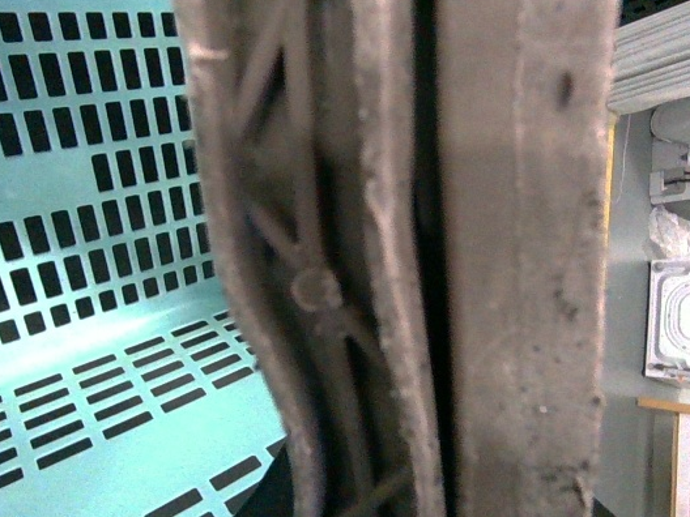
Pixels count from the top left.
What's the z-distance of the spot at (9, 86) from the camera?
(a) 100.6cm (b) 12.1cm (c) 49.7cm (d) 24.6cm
d
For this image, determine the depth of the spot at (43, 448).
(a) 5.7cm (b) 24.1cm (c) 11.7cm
b
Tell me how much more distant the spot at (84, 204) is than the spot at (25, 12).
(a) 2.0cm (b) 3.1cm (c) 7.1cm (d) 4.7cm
d
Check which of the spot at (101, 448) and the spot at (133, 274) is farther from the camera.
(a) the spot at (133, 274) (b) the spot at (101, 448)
a
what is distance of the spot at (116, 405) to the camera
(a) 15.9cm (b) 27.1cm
b
